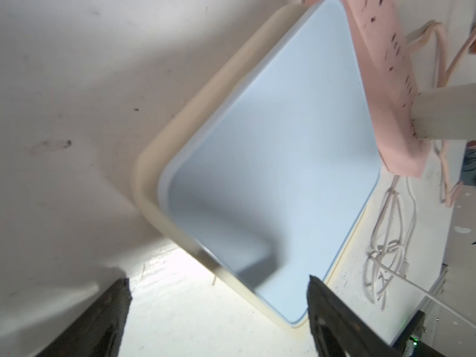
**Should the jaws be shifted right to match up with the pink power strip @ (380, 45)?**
Yep.

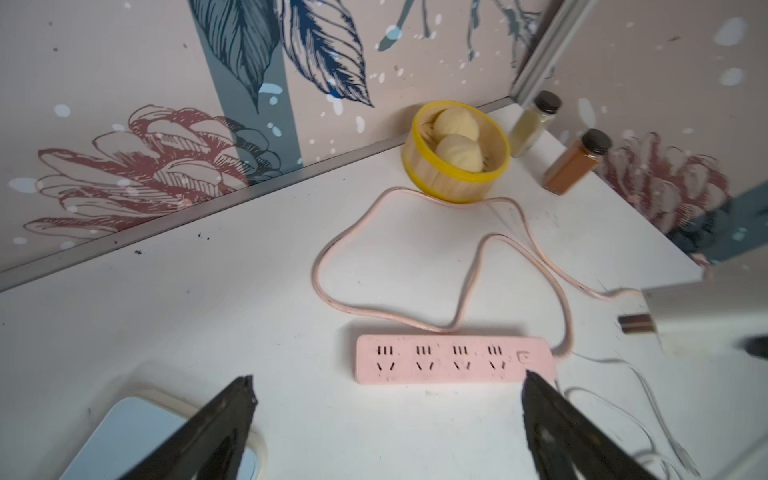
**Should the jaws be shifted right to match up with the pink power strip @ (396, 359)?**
Yep.

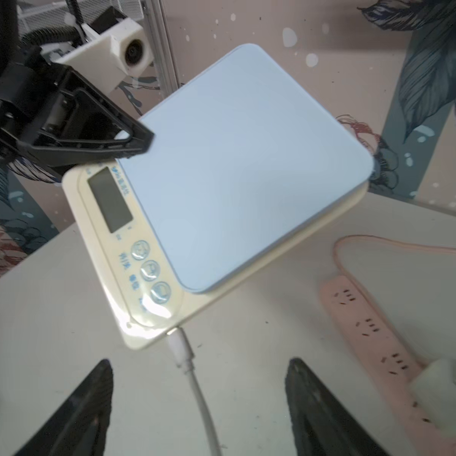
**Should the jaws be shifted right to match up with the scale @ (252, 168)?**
Yep.

